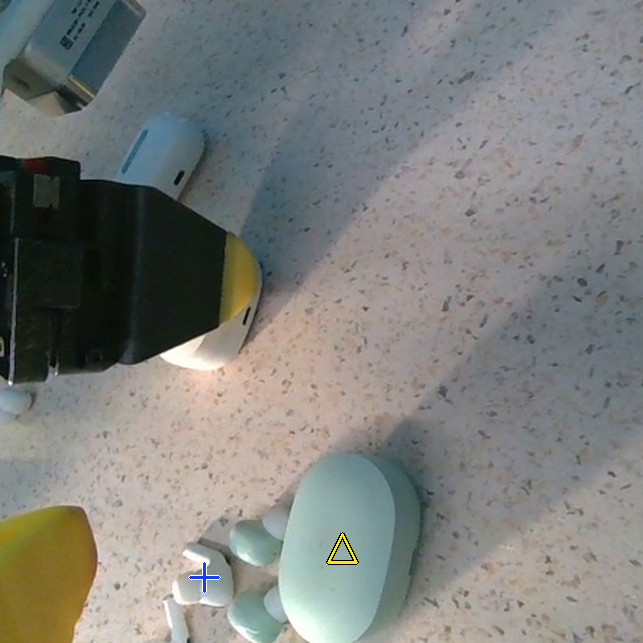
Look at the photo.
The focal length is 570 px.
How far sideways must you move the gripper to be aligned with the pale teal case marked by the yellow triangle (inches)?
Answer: left 0.3
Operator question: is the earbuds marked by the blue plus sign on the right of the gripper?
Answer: no
